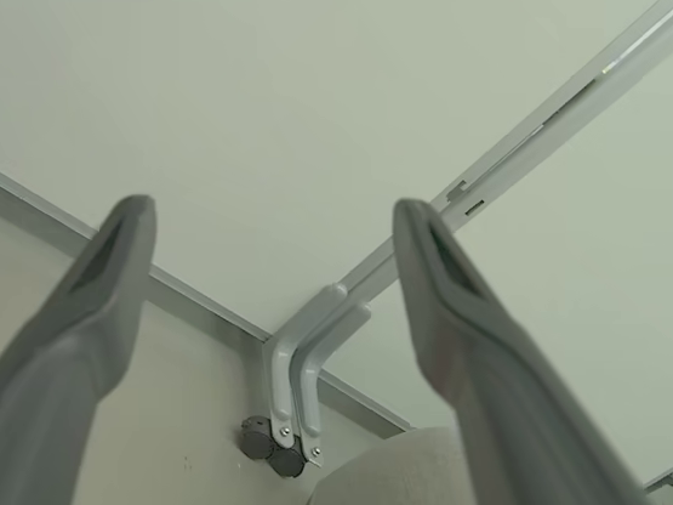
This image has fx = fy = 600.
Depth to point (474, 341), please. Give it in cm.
Roughly 8.0 cm.
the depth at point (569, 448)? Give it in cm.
The depth is 6.8 cm.
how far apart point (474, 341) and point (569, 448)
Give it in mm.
It comes to 16 mm.
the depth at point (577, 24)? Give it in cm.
Somewhere near 81.4 cm.
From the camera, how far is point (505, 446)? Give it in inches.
Depth: 2.8 in.
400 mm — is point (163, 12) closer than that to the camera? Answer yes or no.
no
